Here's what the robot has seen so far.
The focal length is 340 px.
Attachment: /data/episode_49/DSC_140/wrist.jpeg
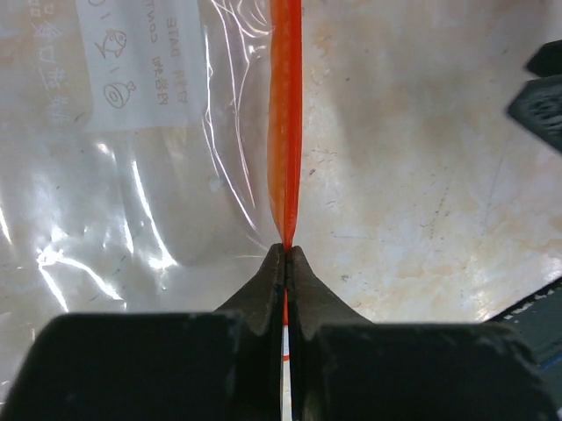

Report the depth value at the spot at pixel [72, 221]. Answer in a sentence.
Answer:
It's about 147 mm away.
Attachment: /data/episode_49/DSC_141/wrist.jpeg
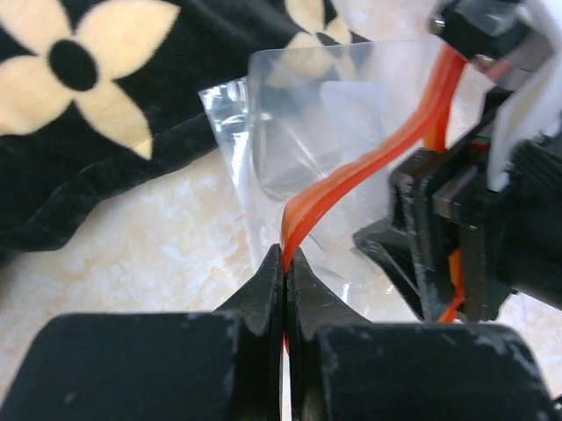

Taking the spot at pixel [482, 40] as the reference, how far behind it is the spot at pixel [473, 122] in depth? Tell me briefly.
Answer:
Looks like 263 mm.
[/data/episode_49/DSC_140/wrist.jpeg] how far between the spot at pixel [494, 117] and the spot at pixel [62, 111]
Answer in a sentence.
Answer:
The distance is about 222 mm.
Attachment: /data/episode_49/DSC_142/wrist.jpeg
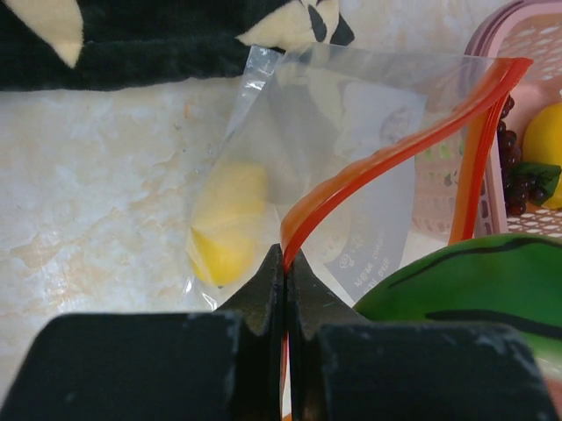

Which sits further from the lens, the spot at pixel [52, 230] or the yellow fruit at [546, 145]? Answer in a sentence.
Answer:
The yellow fruit at [546, 145] is further.
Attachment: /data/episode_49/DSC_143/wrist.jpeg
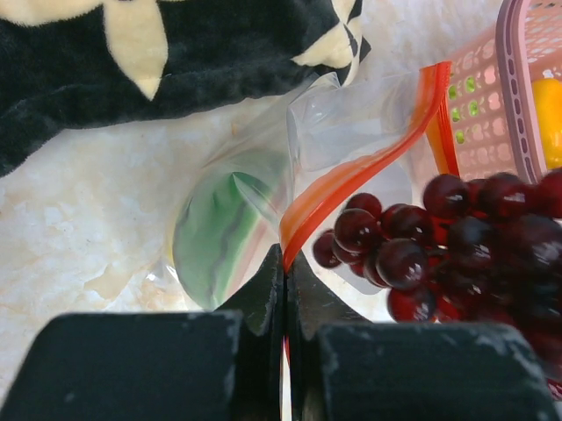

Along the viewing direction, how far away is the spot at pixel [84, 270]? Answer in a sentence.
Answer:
The spot at pixel [84, 270] sits about 318 mm away.
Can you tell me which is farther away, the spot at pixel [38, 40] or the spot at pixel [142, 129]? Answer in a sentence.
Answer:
I think the spot at pixel [142, 129].
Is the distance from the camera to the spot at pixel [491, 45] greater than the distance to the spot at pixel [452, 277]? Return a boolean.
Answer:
True
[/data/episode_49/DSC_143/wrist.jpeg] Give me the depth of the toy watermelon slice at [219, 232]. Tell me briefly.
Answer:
Close to 315 mm.
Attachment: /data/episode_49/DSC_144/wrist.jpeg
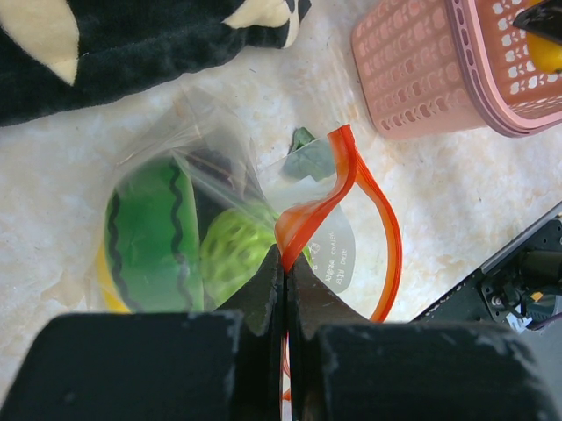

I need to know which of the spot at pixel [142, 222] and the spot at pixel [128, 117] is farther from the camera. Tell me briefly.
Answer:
The spot at pixel [128, 117].
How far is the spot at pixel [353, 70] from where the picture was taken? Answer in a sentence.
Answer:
I'd estimate 412 mm.
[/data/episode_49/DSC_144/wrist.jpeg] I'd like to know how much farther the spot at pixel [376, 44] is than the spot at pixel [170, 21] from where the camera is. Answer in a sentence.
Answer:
It's 104 mm deeper.
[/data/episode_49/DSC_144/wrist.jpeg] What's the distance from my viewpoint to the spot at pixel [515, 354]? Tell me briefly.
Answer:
32 mm or so.
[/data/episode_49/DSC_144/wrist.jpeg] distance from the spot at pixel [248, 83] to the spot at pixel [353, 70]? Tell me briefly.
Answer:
Somewhere around 136 mm.
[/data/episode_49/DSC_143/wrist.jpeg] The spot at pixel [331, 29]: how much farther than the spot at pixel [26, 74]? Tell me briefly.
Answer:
79 mm behind.
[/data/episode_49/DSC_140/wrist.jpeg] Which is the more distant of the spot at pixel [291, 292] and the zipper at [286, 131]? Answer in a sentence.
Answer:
It's the zipper at [286, 131].
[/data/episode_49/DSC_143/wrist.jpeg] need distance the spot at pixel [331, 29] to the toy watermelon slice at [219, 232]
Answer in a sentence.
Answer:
It comes to 203 mm.
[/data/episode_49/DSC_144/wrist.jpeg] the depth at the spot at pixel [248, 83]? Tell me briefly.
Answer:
364 mm or so.
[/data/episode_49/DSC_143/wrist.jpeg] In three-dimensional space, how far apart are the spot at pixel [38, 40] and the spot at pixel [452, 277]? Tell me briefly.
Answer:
About 248 mm, straight-line.
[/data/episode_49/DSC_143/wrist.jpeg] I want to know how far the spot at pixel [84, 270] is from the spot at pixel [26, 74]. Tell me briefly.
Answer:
About 178 mm apart.
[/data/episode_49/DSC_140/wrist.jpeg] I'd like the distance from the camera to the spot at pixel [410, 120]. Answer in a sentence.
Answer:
The camera is 183 mm from the spot at pixel [410, 120].
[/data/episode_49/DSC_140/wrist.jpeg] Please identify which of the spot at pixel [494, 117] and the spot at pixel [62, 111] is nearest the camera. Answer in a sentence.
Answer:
The spot at pixel [62, 111] sits closer.
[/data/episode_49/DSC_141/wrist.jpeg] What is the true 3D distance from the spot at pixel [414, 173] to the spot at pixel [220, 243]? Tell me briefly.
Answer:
~275 mm
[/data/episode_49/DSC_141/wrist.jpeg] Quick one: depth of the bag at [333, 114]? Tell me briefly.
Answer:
368 mm, roughly.
